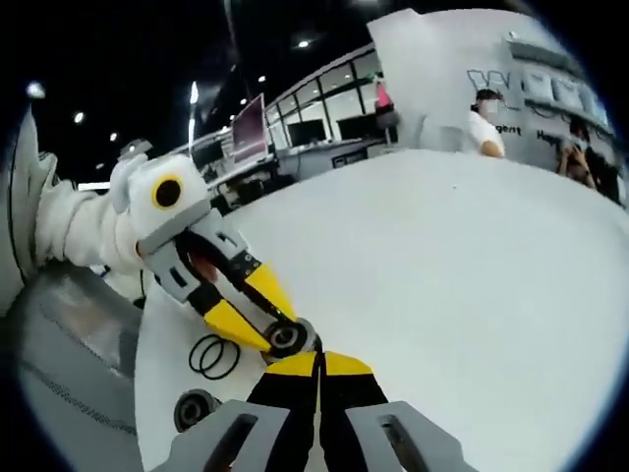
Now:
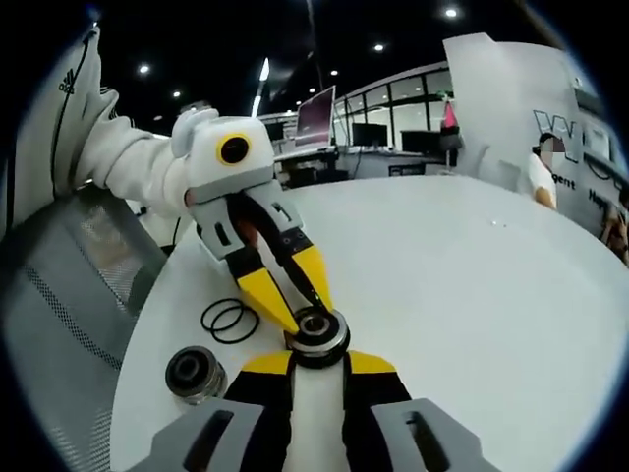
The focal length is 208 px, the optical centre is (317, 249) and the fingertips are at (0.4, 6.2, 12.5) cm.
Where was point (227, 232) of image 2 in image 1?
[182, 274]
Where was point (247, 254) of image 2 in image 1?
[204, 290]
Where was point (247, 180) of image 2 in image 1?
[187, 218]
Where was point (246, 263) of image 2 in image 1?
[206, 299]
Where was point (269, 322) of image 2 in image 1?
[247, 347]
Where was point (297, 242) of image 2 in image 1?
[246, 265]
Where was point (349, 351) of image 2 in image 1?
[324, 353]
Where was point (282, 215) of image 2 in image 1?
[228, 243]
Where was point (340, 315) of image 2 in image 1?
[305, 321]
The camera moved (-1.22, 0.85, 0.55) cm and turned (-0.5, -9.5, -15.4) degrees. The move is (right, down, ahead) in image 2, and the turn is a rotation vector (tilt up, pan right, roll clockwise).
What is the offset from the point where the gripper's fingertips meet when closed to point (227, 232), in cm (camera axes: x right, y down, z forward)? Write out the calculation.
Match in image 1: (182, 274)
Lens distortion: too large to triangulate
Estimated depth ≈ 14.2 cm
Right of the camera ≈ -6.6 cm
Down from the camera ≈ -1.2 cm
Offset = (right, down, depth) − fingertips = (-6.6, -1.2, 14.2) − (0.4, 6.2, 12.5) = (-7.0, -7.4, 1.7) cm
If I closed now, would that point be between the fingertips? no
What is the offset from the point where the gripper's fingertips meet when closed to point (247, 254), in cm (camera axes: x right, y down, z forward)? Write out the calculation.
Match in image 1: (204, 290)
Lens distortion: too large to triangulate
Estimated depth ≈ 13.8 cm
Right of the camera ≈ -4.8 cm
Down from the camera ≈ 0.3 cm
Offset = (right, down, depth) − fingertips = (-4.8, 0.3, 13.8) − (0.4, 6.2, 12.5) = (-5.2, -5.9, 1.3) cm
If I closed now, would that point be between the fingertips? no
